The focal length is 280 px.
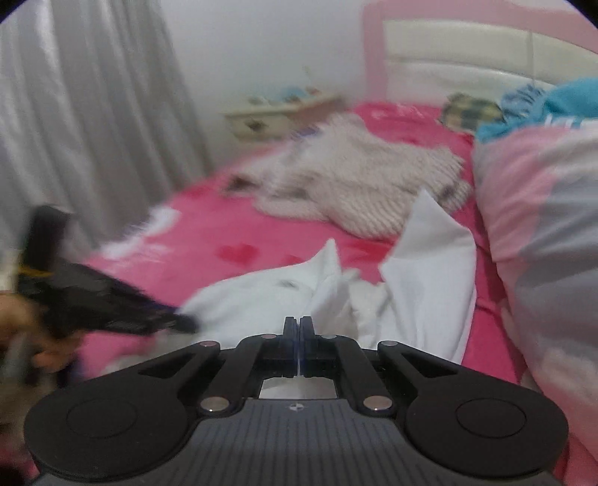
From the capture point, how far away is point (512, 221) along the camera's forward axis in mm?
208

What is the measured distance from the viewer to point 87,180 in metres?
1.016

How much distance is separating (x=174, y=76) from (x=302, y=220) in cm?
126.5

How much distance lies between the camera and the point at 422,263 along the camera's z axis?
0.316 metres

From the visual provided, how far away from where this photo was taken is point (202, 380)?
7.2cm

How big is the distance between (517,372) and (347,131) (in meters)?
0.566

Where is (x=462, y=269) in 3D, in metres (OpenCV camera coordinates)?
(0.192, 0.013, 0.283)

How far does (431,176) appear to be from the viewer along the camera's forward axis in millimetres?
415

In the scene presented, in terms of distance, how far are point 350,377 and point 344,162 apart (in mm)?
510

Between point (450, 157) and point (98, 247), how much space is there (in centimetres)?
151.0

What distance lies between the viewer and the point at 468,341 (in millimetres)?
243

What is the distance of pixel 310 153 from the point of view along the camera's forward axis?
60.3cm

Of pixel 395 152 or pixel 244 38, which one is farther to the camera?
pixel 244 38

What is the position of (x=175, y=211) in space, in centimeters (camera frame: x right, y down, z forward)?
(-28.7, -11.0, 61.8)

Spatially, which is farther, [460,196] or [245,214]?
[245,214]

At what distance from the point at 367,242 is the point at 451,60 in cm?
93.0

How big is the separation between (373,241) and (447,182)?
168 mm

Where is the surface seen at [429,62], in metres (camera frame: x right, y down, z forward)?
(0.525, -0.766, 0.806)

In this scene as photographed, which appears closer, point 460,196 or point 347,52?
point 460,196

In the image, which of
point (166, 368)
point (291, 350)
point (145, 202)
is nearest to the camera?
point (166, 368)

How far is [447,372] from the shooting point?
0.224 feet

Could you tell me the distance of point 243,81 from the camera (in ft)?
4.548

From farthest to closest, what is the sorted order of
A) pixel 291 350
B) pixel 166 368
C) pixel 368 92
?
pixel 368 92, pixel 291 350, pixel 166 368
